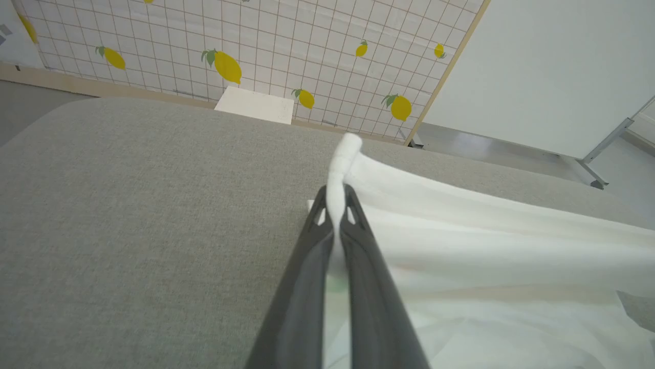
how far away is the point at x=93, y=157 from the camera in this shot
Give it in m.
Around 0.26 metres.
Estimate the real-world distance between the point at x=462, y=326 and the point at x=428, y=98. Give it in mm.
That's roughly 822 millimetres.
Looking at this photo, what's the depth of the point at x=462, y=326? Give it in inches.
Maybe 8 inches.
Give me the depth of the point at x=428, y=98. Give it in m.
The camera is 0.88 metres from the point at x=428, y=98.
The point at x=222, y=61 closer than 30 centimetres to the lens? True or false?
false
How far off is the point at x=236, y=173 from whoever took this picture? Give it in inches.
Its depth is about 11 inches.
